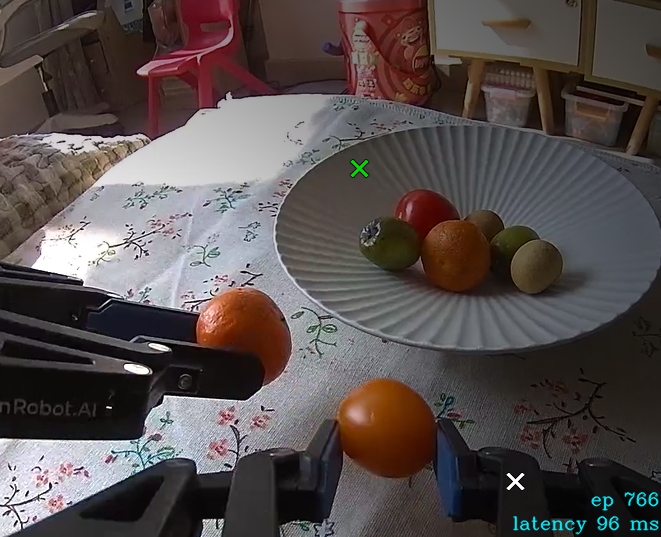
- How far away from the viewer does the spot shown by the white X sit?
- approx. 7.6cm
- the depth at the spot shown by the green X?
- approx. 30.8cm
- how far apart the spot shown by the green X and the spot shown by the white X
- approx. 25.5cm
